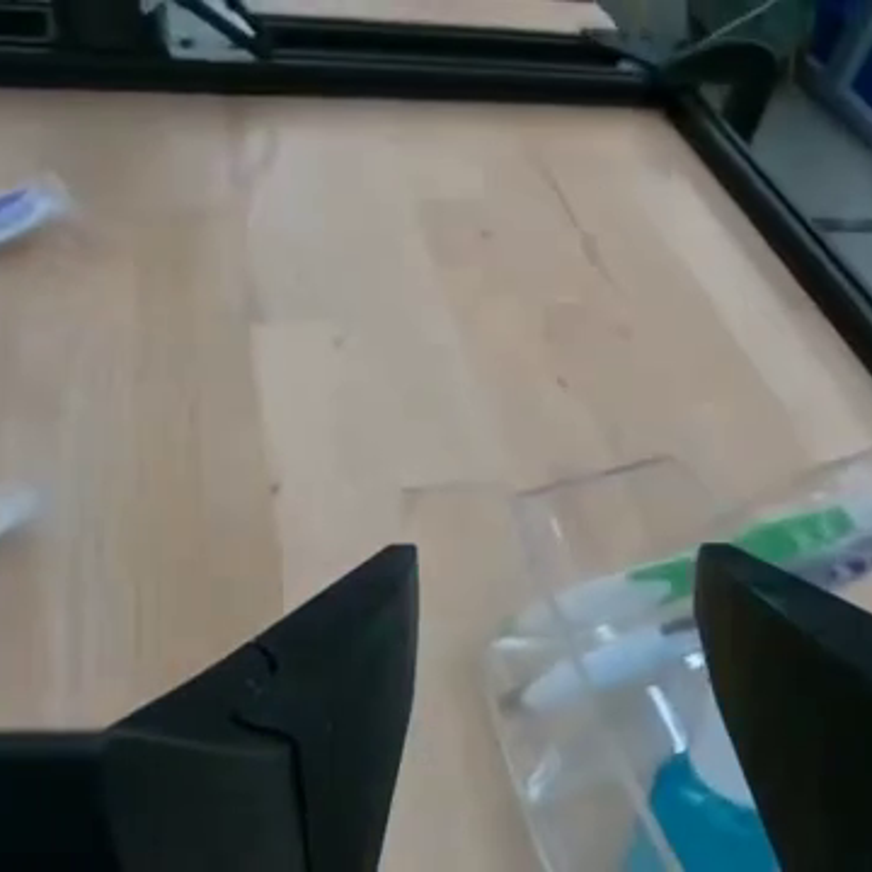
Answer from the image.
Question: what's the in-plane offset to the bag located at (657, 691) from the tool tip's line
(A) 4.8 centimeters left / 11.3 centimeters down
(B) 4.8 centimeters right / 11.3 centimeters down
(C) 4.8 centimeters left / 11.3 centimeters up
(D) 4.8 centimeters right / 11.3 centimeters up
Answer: B

